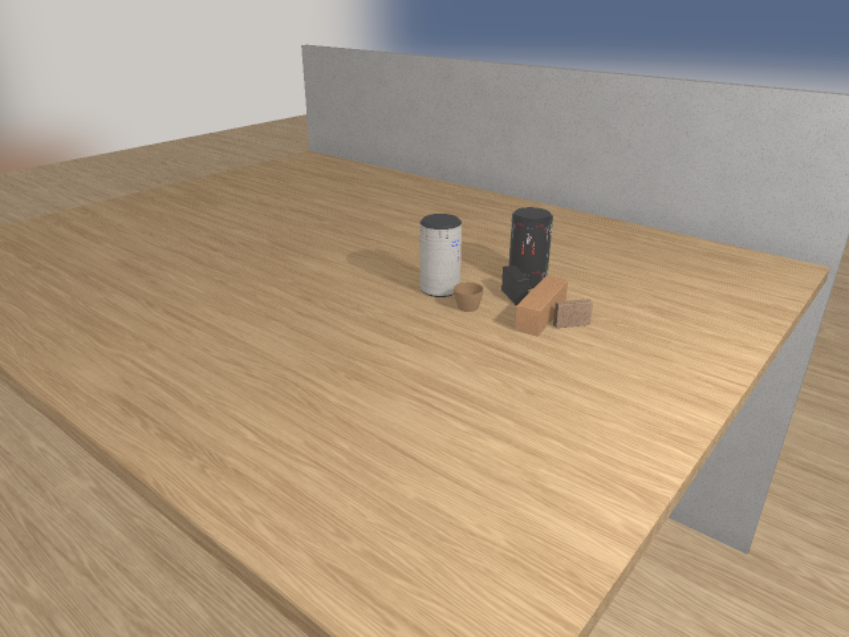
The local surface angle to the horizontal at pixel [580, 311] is 89°.
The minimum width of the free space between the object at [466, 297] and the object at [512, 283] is 0.05 metres.
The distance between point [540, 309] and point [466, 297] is 0.12 metres.
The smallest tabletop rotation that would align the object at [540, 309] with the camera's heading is 29°.
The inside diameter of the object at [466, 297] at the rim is 0.04 metres.
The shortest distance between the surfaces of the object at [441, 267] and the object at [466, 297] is 0.02 metres.
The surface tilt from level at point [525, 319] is 90°.
